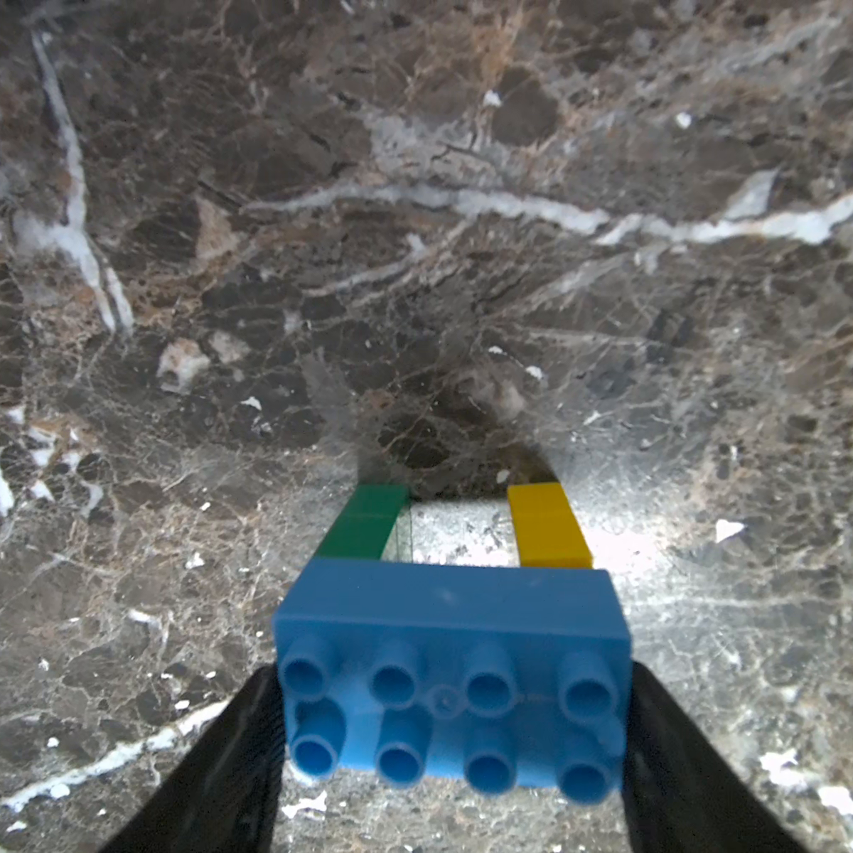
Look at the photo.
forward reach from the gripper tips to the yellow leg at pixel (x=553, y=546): 22 mm
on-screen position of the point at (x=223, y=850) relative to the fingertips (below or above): below
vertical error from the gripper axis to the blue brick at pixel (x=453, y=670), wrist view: up by 14 mm
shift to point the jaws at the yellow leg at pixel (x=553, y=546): right by 26 mm / up by 14 mm
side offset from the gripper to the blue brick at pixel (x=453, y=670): right by 2 mm
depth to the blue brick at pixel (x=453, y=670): 82 mm
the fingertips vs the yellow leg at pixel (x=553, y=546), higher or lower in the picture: lower
